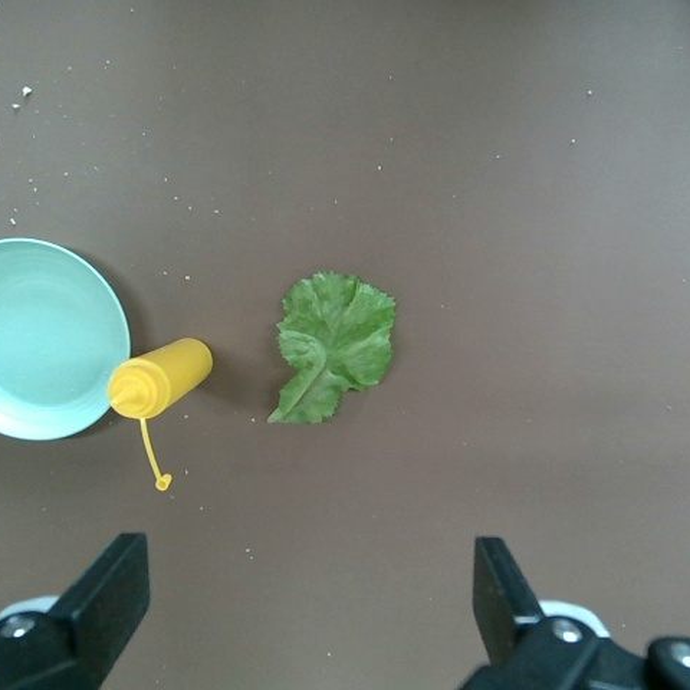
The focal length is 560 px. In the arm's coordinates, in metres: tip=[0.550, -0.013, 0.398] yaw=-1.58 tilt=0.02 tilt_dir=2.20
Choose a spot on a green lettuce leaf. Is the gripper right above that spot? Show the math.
Green lettuce leaf: at (335, 329)
Spot straight below the gripper: (345, 357)
Error right in the image ≈ -0.009 m
Error up in the image ≈ 0.028 m
Image right, in the arm's axes = (cos(yaw), sin(yaw)) = (cos(-1.58), sin(-1.58)) = (-0.009, -1.000)
Image up, in the arm's axes = (-sin(yaw), cos(yaw)) = (1.000, -0.009)
Move = error right × image right + error up × image up = -0.009 × (-0.009, -1.000) + 0.028 × (1.000, -0.009) = (0.028, 0.009) m
Target = tip + move = (0.550, -0.013) + (0.028, 0.009) = (0.578, -0.004) m
Length of the move = √(0.028² + 0.009²) = 0.029 m
Lined up (within 0.02 m)? 0.029 ≥ 0.02, so no
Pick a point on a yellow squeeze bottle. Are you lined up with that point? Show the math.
Yellow squeeze bottle: at (150, 381)
Spot straight below the gripper: (345, 357)
Error right in the image ≈ -0.142 m
Error up in the image ≈ 0.004 m
Image right, in the arm's axes = (cos(yaw), sin(yaw)) = (cos(-1.58), sin(-1.58)) = (-0.009, -1.000)
Image up, in the arm's axes = (-sin(yaw), cos(yaw)) = (1.000, -0.009)
Move = error right × image right + error up × image up = -0.142 × (-0.009, -1.000) + 0.004 × (1.000, -0.009) = (0.005, 0.142) m
Target = tip + move = (0.550, -0.013) + (0.005, 0.142) = (0.555, 0.129) m
Length of the move = √(0.005² + 0.142²) = 0.142 m
Lined up (within 0.02 m)? 0.142 ≥ 0.02, so no
